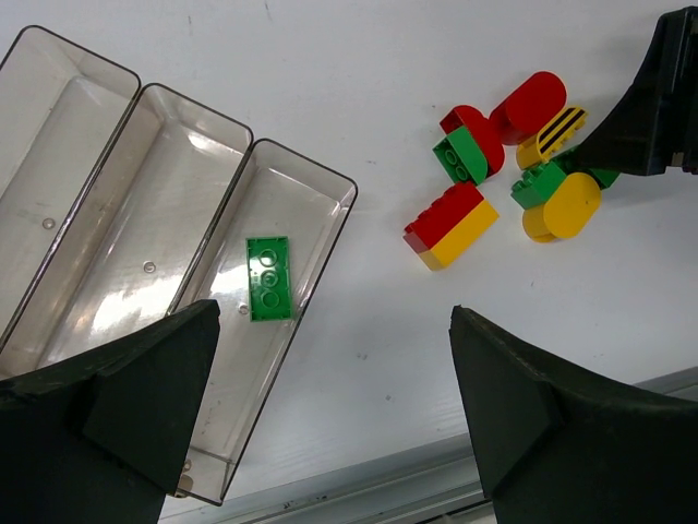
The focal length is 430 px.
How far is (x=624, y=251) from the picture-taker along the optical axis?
39.6 cm

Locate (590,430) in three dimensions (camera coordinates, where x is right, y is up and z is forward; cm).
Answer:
(3.6, -2.4, 6.3)

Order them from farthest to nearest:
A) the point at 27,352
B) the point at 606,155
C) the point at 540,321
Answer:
the point at 540,321 → the point at 606,155 → the point at 27,352

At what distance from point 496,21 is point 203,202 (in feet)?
1.021

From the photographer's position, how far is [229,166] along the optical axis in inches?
13.33

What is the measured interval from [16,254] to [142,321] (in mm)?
100

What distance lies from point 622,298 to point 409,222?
0.704 ft

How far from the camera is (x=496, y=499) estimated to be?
0.102m

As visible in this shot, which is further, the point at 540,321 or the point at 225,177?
the point at 540,321

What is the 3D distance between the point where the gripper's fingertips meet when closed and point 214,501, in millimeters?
182

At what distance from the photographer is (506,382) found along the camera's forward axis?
96mm

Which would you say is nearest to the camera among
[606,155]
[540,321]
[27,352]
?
[27,352]

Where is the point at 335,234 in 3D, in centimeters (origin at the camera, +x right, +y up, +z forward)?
(-1.1, 2.6, 35.0)

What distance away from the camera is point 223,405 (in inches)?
12.81

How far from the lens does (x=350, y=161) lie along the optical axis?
1.172 feet

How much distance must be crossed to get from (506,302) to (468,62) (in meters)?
0.217

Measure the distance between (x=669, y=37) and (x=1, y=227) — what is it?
0.468 m

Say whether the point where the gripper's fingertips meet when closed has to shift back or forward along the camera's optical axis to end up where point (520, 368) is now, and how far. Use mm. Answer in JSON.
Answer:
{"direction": "back", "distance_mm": 61}

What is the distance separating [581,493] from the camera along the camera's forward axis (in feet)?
0.222

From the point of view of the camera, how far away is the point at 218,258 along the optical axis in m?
0.333

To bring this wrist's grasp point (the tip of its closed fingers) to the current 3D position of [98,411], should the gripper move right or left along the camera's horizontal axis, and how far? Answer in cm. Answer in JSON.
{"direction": "left", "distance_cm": 4.1}

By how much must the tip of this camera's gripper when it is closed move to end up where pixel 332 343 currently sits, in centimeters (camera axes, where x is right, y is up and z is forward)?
(-0.7, -4.5, 19.4)

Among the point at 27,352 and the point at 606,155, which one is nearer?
the point at 27,352

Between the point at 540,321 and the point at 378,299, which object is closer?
the point at 378,299

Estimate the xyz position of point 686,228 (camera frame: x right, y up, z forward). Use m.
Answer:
(0.326, 0.036, 0.410)

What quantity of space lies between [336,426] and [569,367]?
0.277 m

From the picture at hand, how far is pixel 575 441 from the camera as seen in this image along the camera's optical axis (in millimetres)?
67
